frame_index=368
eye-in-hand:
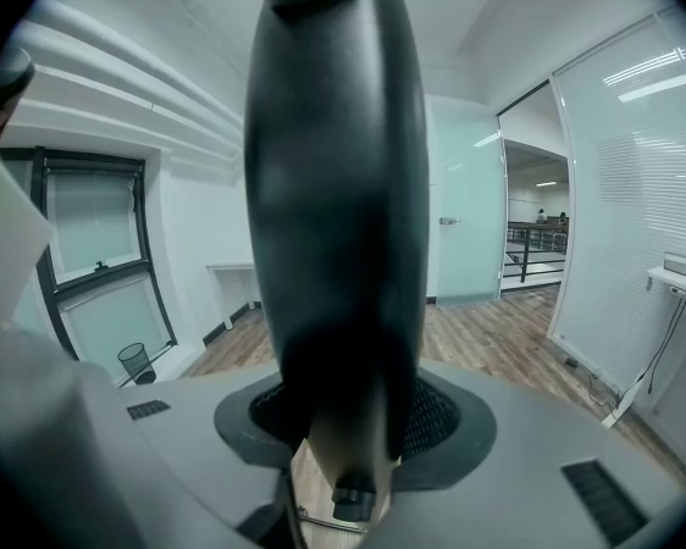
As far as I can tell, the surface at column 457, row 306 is 199 centimetres from the camera.
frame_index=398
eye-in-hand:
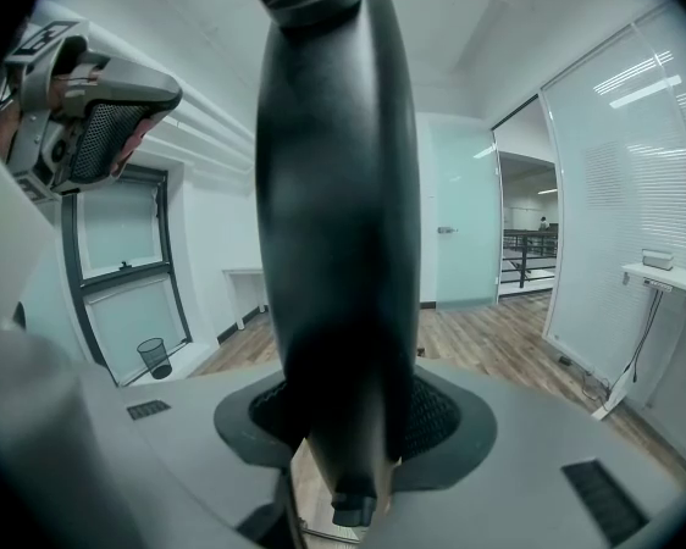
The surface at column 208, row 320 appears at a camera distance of 157 centimetres.
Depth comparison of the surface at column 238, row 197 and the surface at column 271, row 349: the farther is the surface at column 238, row 197.
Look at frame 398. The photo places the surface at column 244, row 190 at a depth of 215 centimetres.
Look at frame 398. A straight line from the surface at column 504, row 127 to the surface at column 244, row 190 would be 371 centimetres long.
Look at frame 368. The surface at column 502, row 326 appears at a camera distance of 146 centimetres.
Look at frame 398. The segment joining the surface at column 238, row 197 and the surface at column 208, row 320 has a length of 150 centimetres.
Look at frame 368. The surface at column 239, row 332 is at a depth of 185 centimetres.
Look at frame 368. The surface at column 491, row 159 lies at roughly 150 centimetres from the camera.
